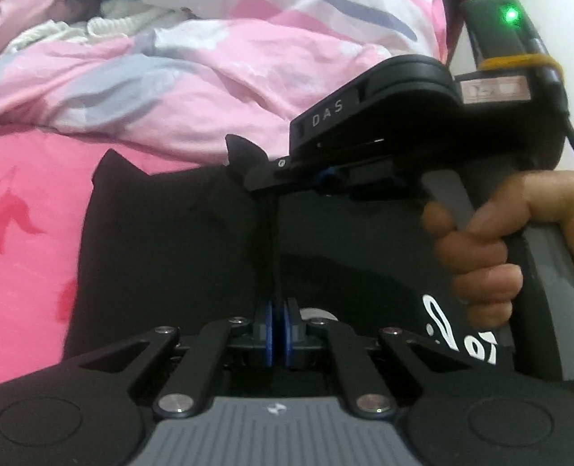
Is it the spot at pixel x=392, y=10 or the bunched quilt near x=228, y=68 that's closer to the camera? -> the bunched quilt near x=228, y=68
Is it the pink bed sheet near x=3, y=279 or the spot at pixel x=19, y=203 that's closer to the camera? -> the pink bed sheet near x=3, y=279
Is it the spot at pixel x=34, y=212 or the spot at pixel x=87, y=190 that's closer to the camera? -> the spot at pixel x=34, y=212
Is it the spot at pixel x=235, y=80 or the spot at pixel x=412, y=227 that's closer to the camera? -> the spot at pixel x=412, y=227
Please verify whether the lens is less than 100 millimeters from the spot at pixel x=44, y=173. -> no
